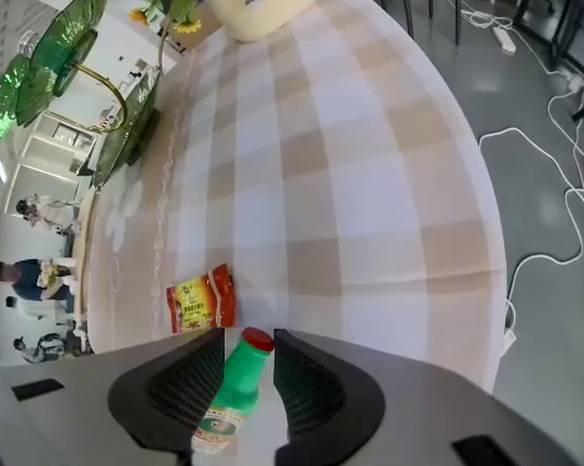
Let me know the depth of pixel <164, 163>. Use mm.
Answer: Around 197 millimeters.
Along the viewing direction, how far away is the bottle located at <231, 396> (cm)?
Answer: Around 9.9 centimeters.
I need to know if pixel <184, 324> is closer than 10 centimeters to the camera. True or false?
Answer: False.
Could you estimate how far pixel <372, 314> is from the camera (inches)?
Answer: Around 3.4 inches.
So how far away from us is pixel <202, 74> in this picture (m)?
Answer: Around 0.206 meters.
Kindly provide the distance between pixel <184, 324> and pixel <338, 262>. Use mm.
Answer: Around 131 millimeters.
